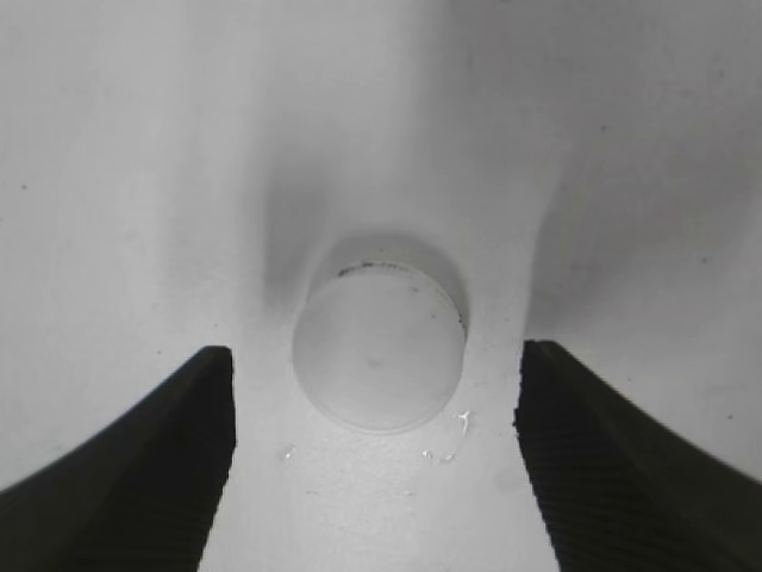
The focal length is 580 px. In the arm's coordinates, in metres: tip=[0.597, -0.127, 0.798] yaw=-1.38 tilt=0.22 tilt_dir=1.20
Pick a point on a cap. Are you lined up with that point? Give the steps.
Cap: pixel (379, 348)
Where the gripper would land: (394, 338)
Error right in the image ≈ -0.004 m
Error up in the image ≈ -0.002 m
Image right, in the arm's axes = (cos(yaw), sin(yaw)) = (cos(-1.38), sin(-1.38)) = (0.190, -0.982)
Image up, in the arm's axes = (-sin(yaw), cos(yaw)) = (0.982, 0.190)
Move = error right × image right + error up × image up = -0.004 × (0.190, -0.982) + (-0.002) × (0.982, 0.190) = (-0.003, 0.004) m
New position = tip + move = (0.597, -0.127) + (-0.003, 0.004) = (0.594, -0.123) m
Length of the move = √((-0.003)² + 0.004²) = 0.005 m
Lined up (within 0.02 m)? 0.005 < 0.02, so yes
